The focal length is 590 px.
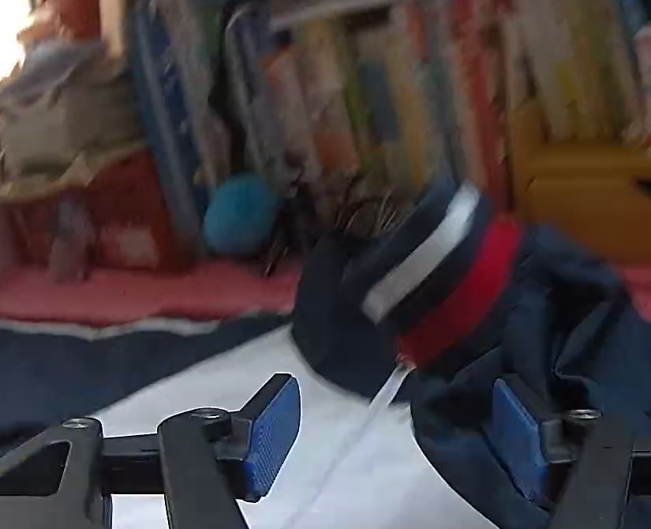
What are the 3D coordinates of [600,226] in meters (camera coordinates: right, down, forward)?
(0.189, -0.026, 0.377)

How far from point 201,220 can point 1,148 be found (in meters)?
0.264

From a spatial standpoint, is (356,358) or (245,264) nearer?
(356,358)

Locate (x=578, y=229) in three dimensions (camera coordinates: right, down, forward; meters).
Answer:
(0.176, -0.024, 0.387)

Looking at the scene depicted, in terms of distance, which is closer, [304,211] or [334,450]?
[334,450]

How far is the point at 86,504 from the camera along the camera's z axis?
70mm

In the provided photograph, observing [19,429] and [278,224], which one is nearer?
[19,429]

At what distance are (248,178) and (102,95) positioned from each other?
0.189 meters

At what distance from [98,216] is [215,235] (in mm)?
174

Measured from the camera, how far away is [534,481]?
0.294ft

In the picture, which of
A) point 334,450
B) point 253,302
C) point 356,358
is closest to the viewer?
point 334,450

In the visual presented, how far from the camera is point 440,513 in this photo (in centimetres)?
24.0

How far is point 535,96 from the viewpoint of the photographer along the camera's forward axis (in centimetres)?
42.6

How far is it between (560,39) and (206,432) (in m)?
0.408

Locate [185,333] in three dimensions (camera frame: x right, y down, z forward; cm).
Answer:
(-10.6, 5.2, 43.6)

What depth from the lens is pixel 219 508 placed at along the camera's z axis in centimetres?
7.0

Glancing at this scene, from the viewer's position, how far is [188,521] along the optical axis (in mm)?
67

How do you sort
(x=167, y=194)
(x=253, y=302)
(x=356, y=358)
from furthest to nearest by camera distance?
(x=167, y=194) → (x=253, y=302) → (x=356, y=358)

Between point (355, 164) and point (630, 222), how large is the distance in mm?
237

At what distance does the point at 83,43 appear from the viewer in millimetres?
528

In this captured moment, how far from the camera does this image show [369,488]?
26.8cm

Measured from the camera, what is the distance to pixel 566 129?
42.2cm

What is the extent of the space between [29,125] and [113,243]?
0.158 meters
